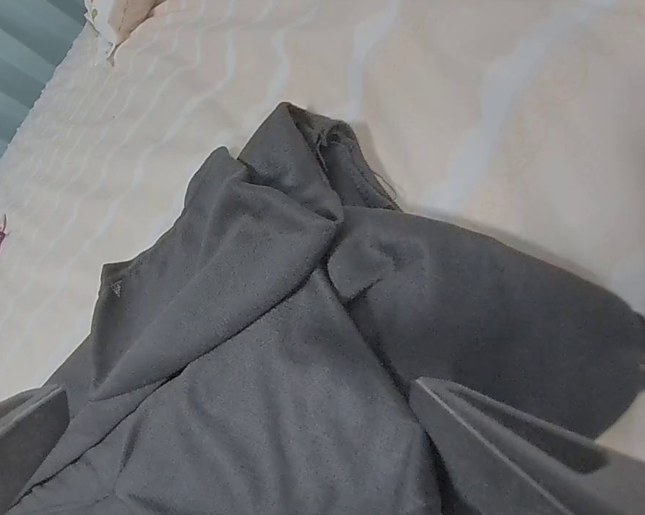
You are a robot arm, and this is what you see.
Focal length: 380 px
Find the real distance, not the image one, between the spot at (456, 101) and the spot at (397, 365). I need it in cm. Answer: About 10.8 centimetres.
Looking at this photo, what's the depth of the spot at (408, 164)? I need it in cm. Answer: About 16.8 centimetres.
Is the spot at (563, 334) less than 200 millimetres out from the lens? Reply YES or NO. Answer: YES.
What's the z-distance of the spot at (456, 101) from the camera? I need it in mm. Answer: About 153 millimetres.
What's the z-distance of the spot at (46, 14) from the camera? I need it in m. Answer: About 1.000 metres.
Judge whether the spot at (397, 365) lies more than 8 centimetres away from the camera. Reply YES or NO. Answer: YES.
